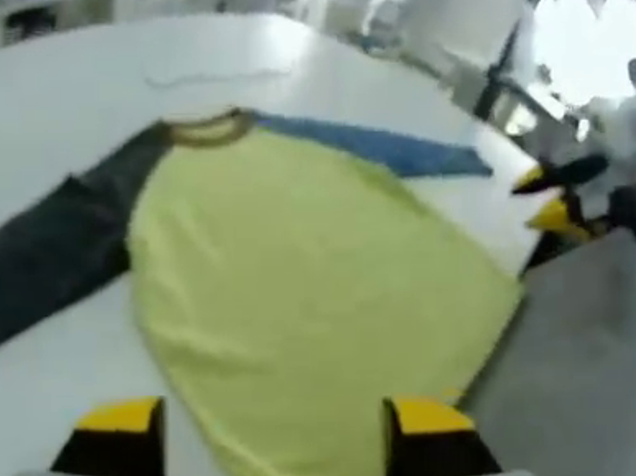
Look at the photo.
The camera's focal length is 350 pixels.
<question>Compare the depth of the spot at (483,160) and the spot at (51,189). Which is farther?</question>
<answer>the spot at (483,160)</answer>
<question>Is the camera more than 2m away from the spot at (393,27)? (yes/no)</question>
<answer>yes</answer>
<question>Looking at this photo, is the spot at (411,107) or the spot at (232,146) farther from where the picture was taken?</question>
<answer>the spot at (411,107)</answer>
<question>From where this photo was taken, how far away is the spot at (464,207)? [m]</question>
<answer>0.478m</answer>
